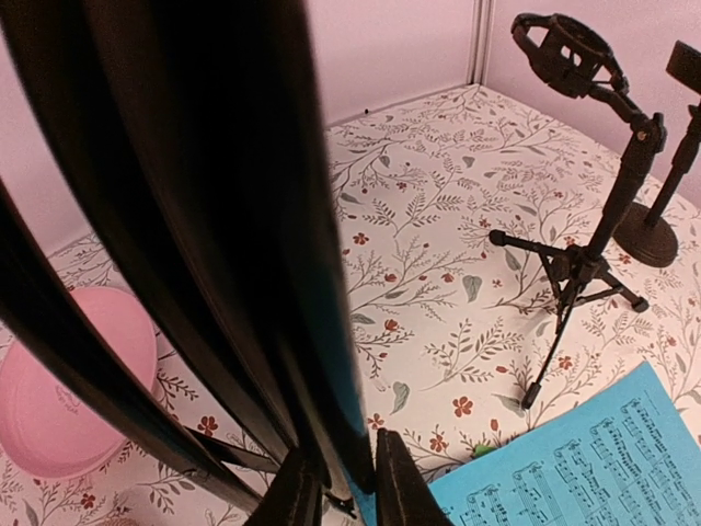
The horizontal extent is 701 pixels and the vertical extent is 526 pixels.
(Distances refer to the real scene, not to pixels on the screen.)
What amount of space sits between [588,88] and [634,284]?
0.257m

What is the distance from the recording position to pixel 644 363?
0.266 m

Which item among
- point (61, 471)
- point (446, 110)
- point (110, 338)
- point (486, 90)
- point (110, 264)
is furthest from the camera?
point (486, 90)

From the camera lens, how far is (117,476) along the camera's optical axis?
22.2 centimetres

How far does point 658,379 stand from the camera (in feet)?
0.826

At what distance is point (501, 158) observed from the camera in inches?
19.63

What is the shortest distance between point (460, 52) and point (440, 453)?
0.738 meters

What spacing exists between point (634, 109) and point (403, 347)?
25.4 cm

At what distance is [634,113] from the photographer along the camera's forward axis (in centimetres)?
17.9

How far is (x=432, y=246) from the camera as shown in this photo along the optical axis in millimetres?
381

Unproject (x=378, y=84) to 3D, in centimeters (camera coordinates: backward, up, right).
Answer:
(-61.2, 30.6, 5.5)

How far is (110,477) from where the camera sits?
221mm

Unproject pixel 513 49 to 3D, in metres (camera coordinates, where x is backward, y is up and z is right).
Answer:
(-0.643, 0.433, 0.346)

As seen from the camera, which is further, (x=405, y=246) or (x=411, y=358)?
(x=405, y=246)

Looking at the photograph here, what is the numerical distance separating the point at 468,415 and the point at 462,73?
713 mm

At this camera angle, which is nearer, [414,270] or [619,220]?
[619,220]

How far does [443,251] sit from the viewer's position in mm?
376
